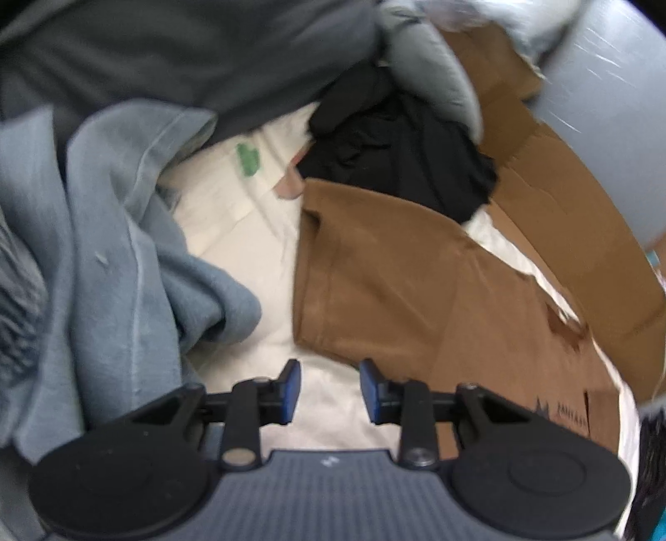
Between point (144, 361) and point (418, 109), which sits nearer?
point (144, 361)

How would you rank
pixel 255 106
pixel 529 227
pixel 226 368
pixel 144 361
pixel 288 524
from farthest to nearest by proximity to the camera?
pixel 529 227 → pixel 255 106 → pixel 226 368 → pixel 144 361 → pixel 288 524

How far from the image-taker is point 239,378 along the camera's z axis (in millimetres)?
202

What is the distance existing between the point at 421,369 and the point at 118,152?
0.28 meters

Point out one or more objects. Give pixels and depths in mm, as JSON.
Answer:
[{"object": "black garment", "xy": [396, 146], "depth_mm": 318}, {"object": "crumpled blue-grey garment", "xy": [117, 266], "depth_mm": 107}]

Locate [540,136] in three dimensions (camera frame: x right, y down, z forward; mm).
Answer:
(399, -299, 426)

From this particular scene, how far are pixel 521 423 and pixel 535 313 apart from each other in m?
0.39

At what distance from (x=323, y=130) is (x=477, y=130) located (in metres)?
0.23

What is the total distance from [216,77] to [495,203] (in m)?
0.56

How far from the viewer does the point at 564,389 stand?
1.079 ft

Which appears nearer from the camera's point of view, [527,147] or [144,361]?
[144,361]

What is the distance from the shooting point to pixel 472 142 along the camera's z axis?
12.83 inches

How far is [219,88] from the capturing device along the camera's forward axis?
0.24 m

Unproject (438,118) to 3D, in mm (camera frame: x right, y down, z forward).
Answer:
(139, -223, 329)

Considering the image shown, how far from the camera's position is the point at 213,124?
0.859ft

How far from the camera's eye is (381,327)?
0.25 metres

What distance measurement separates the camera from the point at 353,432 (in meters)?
0.21

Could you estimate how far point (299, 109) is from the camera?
12.53 inches
